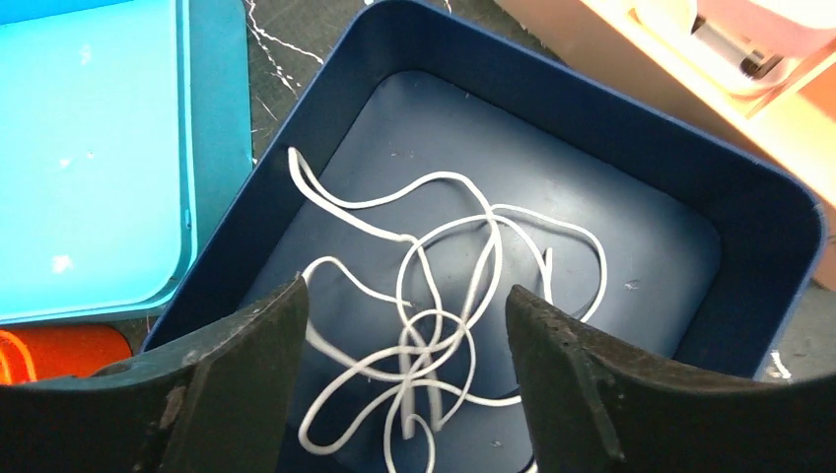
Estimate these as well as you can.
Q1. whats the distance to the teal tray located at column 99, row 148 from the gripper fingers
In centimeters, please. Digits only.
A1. 20.3

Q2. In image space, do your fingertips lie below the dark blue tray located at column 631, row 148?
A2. yes

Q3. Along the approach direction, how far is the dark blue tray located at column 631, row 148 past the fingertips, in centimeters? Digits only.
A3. 6.0

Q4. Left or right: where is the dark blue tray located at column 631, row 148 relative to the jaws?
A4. right

